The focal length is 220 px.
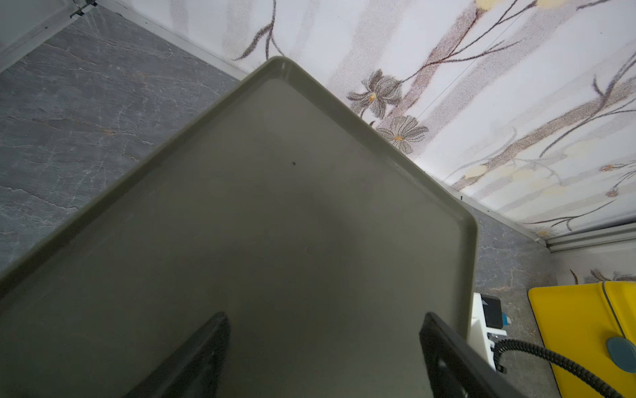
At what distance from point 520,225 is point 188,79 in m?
0.881

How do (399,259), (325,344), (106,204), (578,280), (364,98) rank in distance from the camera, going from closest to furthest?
(106,204) < (325,344) < (399,259) < (364,98) < (578,280)

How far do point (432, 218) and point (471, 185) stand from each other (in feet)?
1.570

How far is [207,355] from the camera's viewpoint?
0.263ft

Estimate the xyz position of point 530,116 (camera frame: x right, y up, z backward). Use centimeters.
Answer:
(38.1, 13.8, -39.3)

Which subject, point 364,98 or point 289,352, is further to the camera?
point 364,98

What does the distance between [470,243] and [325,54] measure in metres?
0.346

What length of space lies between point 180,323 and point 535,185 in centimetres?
71.2

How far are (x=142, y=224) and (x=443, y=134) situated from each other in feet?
1.655

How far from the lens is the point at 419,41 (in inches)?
13.23

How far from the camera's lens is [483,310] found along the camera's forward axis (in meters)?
0.237

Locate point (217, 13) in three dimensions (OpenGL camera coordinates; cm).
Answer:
(-15.9, 27.4, -35.6)

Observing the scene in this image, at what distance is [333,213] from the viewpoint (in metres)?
0.142

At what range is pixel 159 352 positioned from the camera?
90 mm

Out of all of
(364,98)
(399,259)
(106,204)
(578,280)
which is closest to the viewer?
(106,204)

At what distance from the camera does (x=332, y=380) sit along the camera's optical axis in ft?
0.370

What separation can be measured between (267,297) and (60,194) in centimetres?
29.5

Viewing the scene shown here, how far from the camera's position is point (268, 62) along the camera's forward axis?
0.148 metres

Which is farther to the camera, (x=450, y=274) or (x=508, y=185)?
(x=508, y=185)

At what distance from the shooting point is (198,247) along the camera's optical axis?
0.107m

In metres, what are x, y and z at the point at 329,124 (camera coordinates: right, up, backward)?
(0.009, 0.050, -0.163)

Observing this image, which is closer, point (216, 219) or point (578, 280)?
point (216, 219)

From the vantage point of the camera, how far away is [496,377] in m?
0.060
